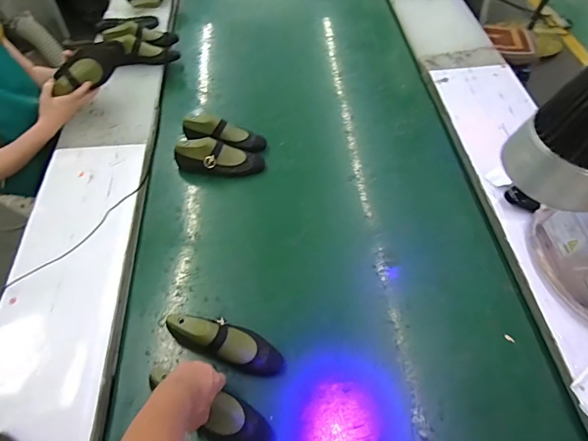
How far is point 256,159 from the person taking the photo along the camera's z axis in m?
1.054

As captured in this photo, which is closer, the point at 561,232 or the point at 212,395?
the point at 212,395

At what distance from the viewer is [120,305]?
31.43 inches

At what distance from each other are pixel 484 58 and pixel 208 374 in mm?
1268

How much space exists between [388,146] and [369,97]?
0.214 meters

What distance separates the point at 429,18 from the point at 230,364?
138.0 centimetres

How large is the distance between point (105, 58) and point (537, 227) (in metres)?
1.129

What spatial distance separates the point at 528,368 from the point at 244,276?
23.56 inches

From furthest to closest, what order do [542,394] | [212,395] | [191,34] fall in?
[191,34] → [542,394] → [212,395]

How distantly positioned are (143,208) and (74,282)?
24.2cm

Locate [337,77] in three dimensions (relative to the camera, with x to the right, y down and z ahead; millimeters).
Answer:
(288, -959, 2635)

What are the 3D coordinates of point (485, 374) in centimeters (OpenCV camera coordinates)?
(36.4, 29.5, 74.4)

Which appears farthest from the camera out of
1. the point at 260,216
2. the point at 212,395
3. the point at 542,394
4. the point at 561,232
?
the point at 260,216

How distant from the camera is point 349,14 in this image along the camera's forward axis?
6.560 feet

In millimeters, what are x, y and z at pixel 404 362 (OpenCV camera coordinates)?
(217, 282, 769)

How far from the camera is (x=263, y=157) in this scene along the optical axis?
1072mm

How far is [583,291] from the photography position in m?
0.770

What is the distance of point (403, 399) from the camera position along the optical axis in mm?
732

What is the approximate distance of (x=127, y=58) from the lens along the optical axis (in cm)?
119.3

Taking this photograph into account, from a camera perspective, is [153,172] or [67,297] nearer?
[67,297]

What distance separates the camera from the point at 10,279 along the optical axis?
812 millimetres

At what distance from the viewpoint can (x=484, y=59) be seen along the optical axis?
1.280m

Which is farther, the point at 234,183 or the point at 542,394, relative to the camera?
the point at 234,183
